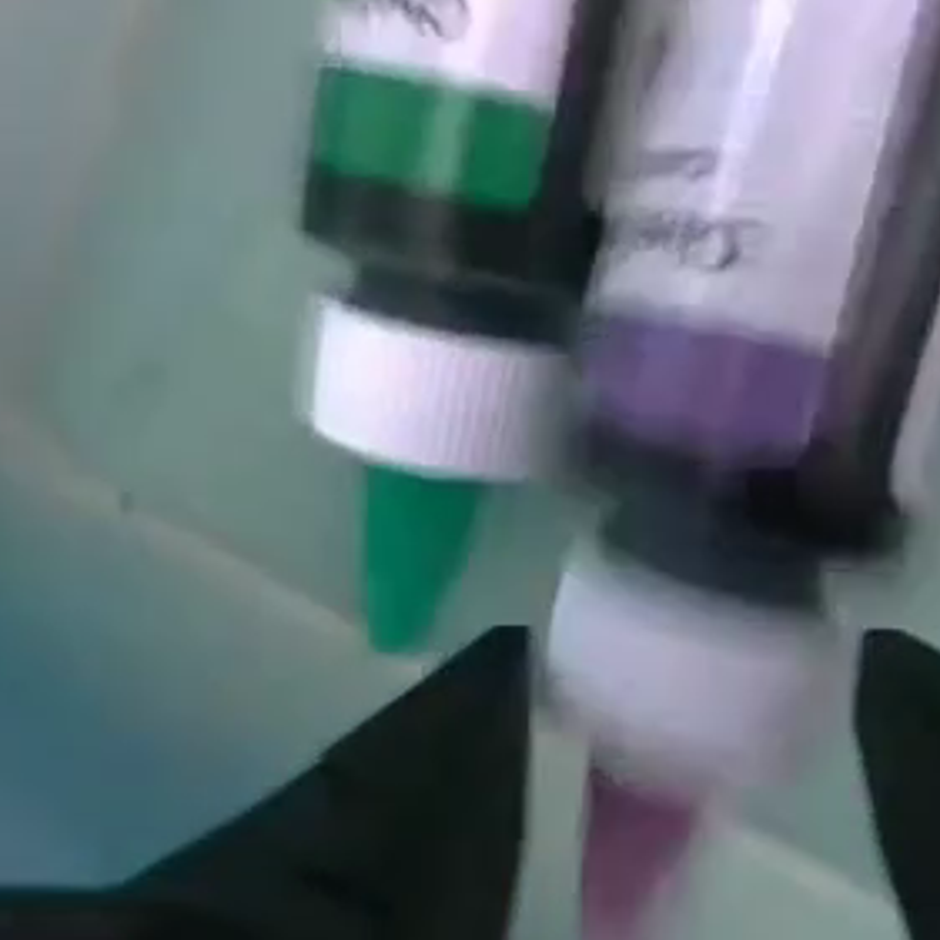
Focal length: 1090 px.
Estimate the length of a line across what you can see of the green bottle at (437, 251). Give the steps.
Physical size ≈ 2.7 cm
Edges: (307, 233), (586, 273)
Apparent size = √((586 − 307)² + (273 − 233)²) = 282 px
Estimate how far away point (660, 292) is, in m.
0.093
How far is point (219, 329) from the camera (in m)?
0.133
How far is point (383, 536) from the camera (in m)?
0.118
